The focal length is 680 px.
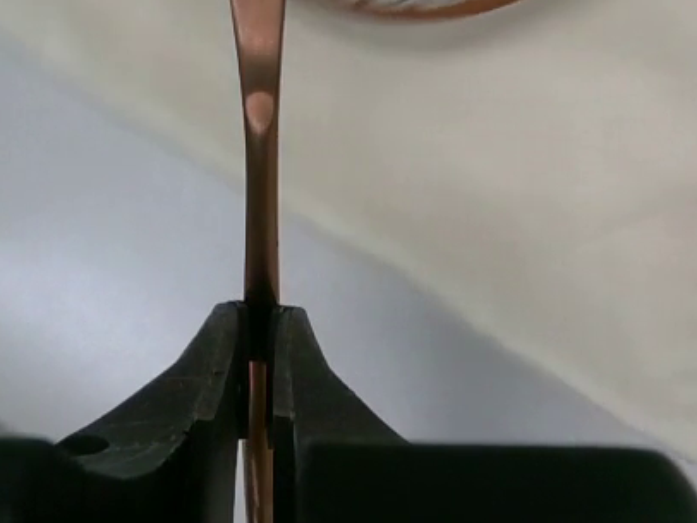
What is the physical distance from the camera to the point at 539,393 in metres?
0.317

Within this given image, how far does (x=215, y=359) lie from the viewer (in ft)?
0.358

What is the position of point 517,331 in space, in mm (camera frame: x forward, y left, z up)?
(312, -75, -31)

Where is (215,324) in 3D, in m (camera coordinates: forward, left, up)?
(0.128, 0.026, -0.012)

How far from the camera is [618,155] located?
0.298 m

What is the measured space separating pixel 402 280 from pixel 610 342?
9.6cm

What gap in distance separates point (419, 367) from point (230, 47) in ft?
0.555

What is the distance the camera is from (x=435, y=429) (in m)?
0.321

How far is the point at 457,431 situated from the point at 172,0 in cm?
23.6

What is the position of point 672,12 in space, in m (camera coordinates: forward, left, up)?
(0.289, -0.135, 0.104)

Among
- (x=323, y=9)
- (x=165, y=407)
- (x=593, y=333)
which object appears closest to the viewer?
(x=165, y=407)

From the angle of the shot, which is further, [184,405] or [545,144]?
[545,144]

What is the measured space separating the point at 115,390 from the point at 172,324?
0.044 meters

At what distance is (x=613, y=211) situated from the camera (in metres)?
0.302

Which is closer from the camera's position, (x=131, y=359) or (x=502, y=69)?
(x=502, y=69)

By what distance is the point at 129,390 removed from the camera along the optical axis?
32.2cm

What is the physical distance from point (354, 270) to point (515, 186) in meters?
0.080

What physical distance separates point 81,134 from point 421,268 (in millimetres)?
169

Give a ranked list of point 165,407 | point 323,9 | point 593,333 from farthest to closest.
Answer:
point 593,333
point 323,9
point 165,407

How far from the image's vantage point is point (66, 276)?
31.3cm

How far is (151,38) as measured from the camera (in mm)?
294

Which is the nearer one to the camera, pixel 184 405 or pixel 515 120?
pixel 184 405

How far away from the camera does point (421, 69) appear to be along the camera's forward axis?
0.963ft
